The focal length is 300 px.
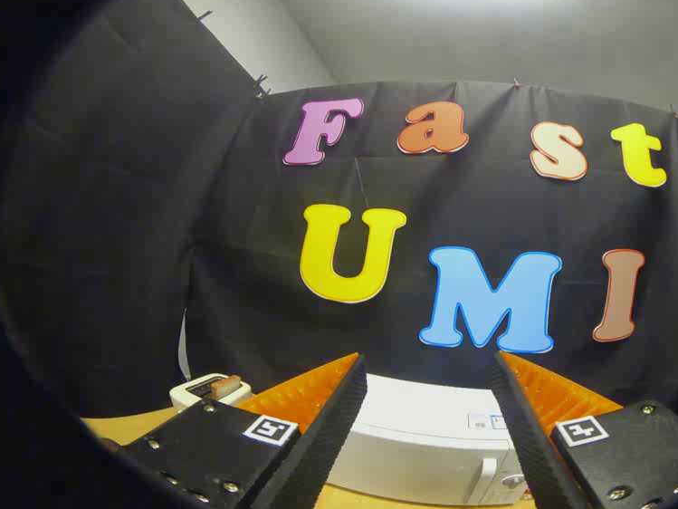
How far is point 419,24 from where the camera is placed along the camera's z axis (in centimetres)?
137.8

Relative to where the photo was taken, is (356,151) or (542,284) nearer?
(542,284)

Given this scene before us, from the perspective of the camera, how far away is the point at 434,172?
77.2 centimetres

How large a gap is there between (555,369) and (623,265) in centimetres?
36.6

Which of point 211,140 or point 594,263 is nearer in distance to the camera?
point 594,263

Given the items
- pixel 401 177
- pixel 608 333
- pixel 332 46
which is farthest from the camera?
pixel 332 46

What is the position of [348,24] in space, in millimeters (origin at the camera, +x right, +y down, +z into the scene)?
(-125, -1875, 1543)

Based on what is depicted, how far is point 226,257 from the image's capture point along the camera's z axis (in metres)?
0.95

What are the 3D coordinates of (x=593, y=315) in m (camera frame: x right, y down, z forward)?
(0.606, 0.193, 0.518)

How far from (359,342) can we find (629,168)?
0.99 meters

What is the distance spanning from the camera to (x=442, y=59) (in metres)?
1.64

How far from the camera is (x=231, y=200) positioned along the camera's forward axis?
3.273 ft

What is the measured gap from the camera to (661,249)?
44.4cm

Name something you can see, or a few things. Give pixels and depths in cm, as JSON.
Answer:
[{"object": "white toaster", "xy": [210, 390], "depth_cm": 57.4}, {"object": "white microwave", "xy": [427, 446], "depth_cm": 33.9}]

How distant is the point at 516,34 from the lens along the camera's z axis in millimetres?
1154

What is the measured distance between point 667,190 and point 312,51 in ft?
8.14

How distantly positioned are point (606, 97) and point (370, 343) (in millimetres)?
1261

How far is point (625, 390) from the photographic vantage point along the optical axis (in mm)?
433
